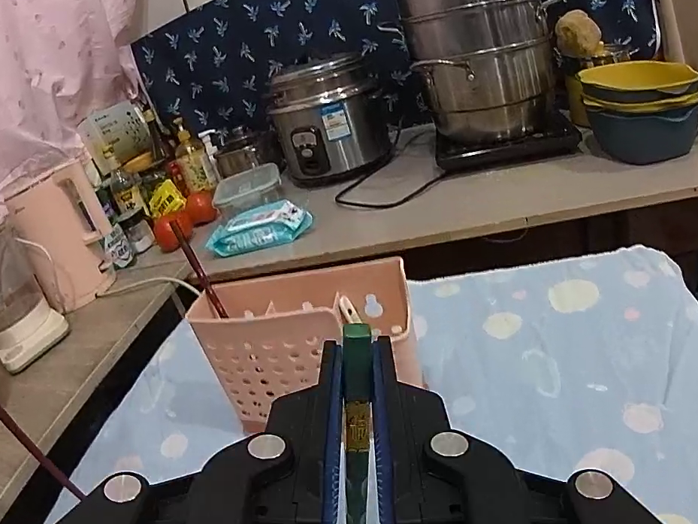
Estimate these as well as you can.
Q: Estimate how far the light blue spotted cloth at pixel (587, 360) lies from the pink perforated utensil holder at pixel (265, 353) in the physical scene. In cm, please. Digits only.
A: 29.6
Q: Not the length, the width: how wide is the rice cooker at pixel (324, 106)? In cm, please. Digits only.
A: 24.1
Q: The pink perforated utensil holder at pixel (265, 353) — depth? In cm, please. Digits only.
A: 36.8
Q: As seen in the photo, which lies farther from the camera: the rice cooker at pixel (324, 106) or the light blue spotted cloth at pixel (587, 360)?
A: rice cooker
